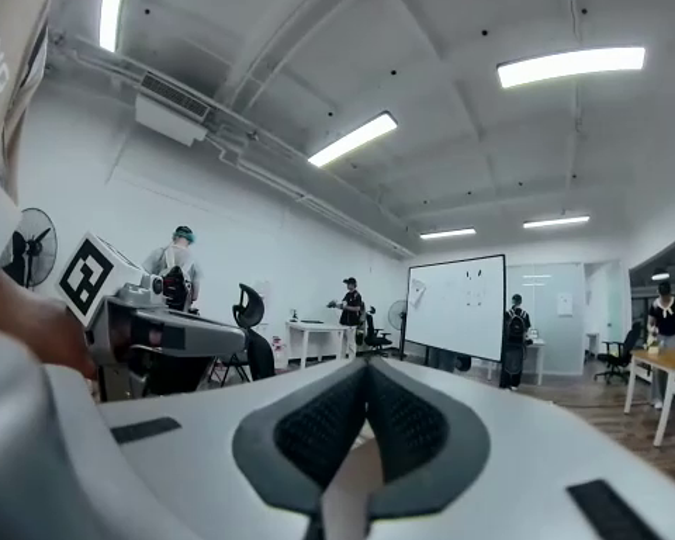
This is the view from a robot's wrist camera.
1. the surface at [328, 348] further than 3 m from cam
yes
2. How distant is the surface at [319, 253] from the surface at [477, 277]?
around 2.87 m
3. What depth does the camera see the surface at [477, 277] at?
around 1.65 m
